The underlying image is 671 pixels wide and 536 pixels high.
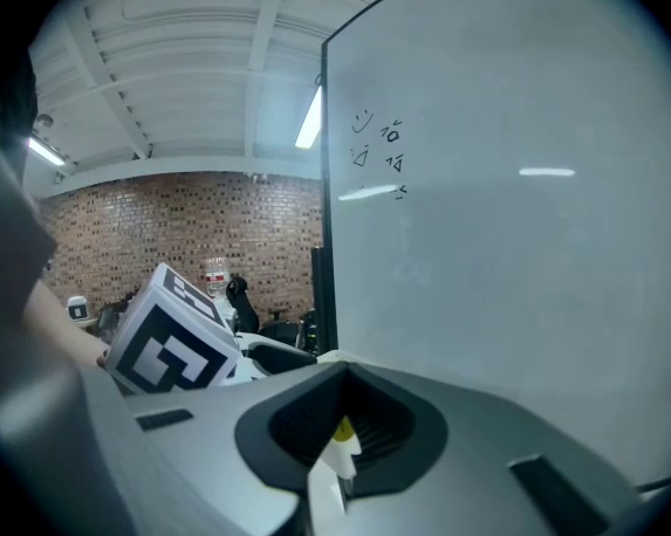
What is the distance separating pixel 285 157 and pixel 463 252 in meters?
2.806

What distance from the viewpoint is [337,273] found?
0.261 metres

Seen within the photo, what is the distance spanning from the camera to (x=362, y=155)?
0.217m

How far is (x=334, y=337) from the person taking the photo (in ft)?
0.893

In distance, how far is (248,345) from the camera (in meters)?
0.172

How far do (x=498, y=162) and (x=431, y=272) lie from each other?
4.74 inches

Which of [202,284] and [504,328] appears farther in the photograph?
[202,284]

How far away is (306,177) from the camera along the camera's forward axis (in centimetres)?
244.3

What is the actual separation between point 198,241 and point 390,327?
8.030 feet

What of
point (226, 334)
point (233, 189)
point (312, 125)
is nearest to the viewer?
point (226, 334)

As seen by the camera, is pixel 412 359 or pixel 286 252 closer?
pixel 412 359

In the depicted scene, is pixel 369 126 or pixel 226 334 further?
pixel 369 126

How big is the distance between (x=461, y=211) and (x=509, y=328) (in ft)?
0.367

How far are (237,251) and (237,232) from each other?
236 mm

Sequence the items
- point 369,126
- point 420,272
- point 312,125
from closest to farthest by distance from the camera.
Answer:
point 420,272
point 369,126
point 312,125

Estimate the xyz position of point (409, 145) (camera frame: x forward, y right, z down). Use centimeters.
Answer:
(16.6, 8.0, -13.9)

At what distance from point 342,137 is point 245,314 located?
1874 mm

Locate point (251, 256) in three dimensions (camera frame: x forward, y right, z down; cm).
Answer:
(213.8, -106.2, -14.1)

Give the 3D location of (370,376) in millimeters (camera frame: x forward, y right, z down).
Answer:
(86, 18, 59)

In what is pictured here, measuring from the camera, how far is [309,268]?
7.993 feet

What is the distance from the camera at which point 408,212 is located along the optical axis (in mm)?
174

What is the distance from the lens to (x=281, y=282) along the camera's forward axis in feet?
7.490

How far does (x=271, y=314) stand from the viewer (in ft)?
7.255
